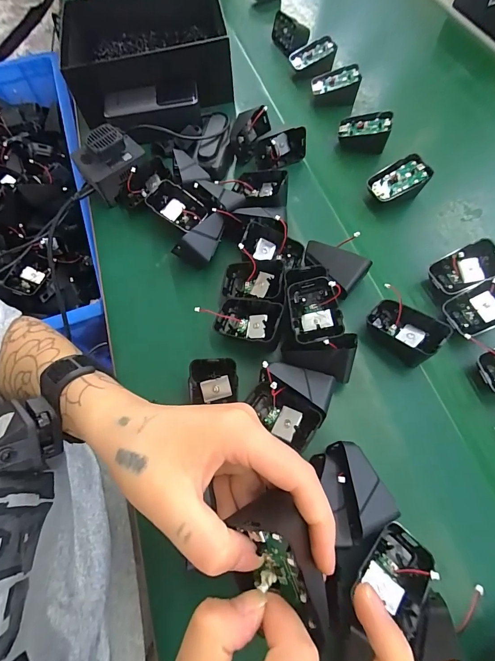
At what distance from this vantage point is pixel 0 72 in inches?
26.72

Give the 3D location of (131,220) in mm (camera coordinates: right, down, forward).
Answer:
(-150, -142, 433)

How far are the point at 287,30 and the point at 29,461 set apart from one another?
2.407 feet

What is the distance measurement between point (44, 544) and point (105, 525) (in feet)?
0.22

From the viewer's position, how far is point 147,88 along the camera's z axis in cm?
46.0

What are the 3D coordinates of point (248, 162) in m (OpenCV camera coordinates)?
(0.001, -0.234, 0.470)

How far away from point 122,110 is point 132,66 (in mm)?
60

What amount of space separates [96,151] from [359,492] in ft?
1.53

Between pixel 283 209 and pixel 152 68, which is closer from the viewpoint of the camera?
pixel 283 209

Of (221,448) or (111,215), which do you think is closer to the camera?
(221,448)

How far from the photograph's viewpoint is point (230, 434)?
17.4 cm

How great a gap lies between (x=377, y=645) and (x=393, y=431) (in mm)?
206

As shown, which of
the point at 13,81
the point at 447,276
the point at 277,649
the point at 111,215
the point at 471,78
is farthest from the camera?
the point at 13,81

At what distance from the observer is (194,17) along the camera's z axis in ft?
1.79

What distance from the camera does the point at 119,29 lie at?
0.58 m

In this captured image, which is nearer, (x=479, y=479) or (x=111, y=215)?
(x=479, y=479)

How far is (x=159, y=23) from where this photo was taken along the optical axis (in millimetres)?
555

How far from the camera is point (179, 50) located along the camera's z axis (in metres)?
0.45

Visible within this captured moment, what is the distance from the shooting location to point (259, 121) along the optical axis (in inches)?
18.27

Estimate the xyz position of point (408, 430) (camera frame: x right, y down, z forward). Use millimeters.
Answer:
(160, 99, 343)

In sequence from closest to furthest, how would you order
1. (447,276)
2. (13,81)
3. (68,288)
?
(447,276) < (68,288) < (13,81)

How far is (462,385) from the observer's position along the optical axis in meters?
0.35

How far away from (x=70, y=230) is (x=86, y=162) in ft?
0.45
